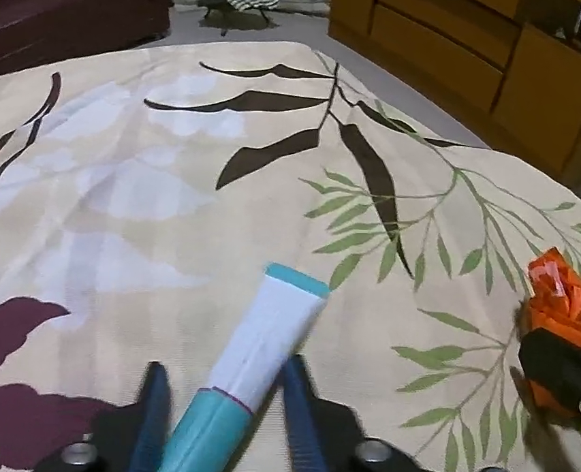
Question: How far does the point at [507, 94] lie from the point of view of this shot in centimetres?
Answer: Close to 123.9cm.

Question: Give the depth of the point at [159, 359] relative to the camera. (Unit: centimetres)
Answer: Around 12.1cm.

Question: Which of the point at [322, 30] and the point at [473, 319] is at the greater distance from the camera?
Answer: The point at [322, 30] lies farther out.

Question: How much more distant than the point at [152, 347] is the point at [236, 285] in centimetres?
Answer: Roughly 2.1cm.

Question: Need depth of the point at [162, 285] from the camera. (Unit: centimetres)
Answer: About 14.1cm from the camera.

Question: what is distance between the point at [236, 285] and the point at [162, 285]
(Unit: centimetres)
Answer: Somewhere around 2.6cm.

